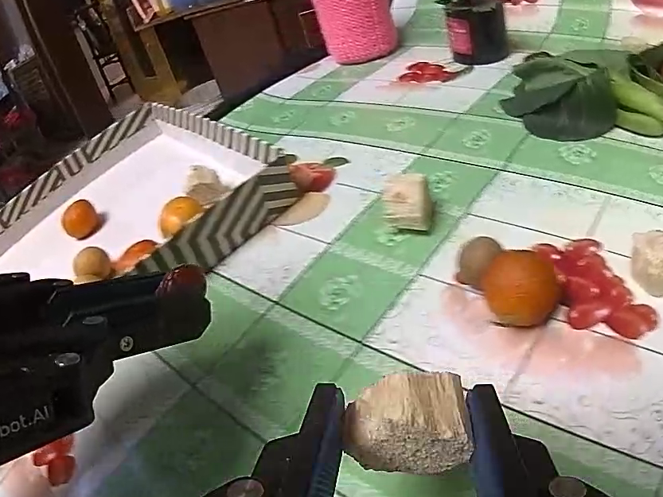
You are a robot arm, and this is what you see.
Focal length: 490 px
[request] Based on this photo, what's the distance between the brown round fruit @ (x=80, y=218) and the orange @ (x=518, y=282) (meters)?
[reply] approx 0.315 m
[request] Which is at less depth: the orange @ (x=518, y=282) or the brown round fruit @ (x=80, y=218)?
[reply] Closer: the orange
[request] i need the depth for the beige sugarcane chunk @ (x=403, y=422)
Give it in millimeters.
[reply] 102 mm or so.
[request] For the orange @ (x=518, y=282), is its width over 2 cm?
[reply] Yes
